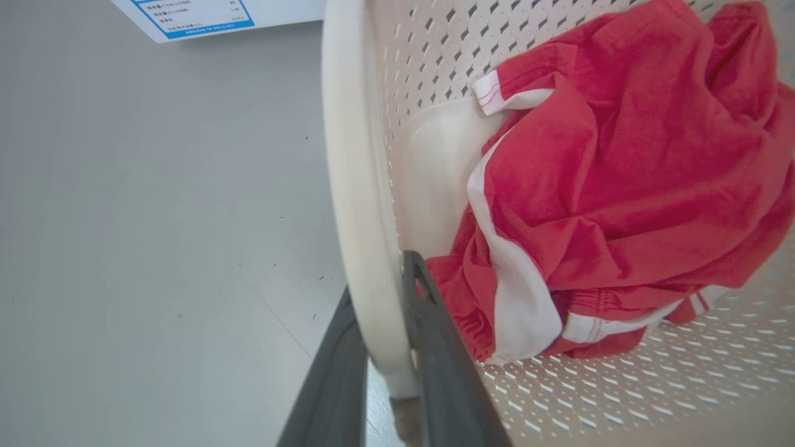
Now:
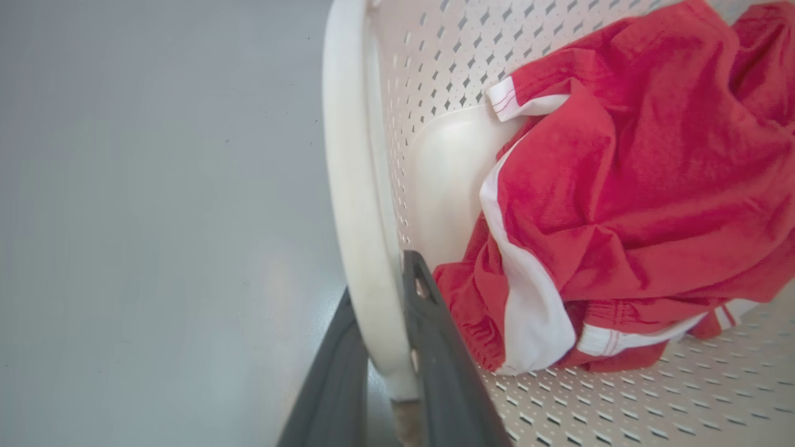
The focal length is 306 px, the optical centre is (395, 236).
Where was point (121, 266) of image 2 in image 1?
out of view
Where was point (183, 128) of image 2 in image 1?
[101, 328]
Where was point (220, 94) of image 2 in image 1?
[159, 267]
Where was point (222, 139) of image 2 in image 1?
[164, 346]
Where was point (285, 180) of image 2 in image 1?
[271, 413]
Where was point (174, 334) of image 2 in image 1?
out of view
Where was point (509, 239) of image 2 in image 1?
moved
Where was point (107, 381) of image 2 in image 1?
out of view
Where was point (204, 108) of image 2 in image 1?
[133, 293]
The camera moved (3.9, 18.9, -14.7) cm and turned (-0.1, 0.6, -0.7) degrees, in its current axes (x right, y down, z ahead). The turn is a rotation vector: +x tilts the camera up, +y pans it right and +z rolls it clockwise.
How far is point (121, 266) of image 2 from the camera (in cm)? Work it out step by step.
Same point in image 1: out of view, so can't triangulate
Depth ≈ 33.3 cm
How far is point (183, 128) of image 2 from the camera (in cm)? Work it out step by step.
Same point in image 1: (101, 328)
Lens distortion: too large to triangulate
Depth ≈ 35.2 cm
